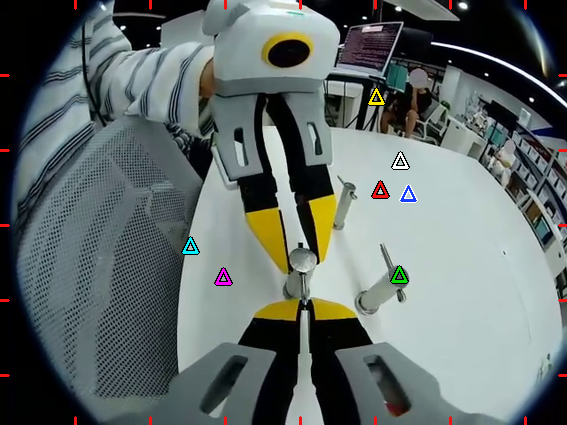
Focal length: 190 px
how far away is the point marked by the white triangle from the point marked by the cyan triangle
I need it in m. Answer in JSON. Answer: {"result_m": 0.454}
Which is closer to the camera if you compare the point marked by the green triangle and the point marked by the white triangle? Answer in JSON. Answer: {"result": "point marked by the green triangle"}
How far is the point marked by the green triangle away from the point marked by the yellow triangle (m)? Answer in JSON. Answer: {"result_m": 1.876}
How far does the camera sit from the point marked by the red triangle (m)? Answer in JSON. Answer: {"result_m": 0.296}
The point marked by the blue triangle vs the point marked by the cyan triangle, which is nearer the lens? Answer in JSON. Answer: {"result": "point marked by the cyan triangle"}
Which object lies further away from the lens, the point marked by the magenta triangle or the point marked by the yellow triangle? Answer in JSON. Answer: {"result": "point marked by the yellow triangle"}
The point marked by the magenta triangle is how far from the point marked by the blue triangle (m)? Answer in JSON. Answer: {"result_m": 0.324}
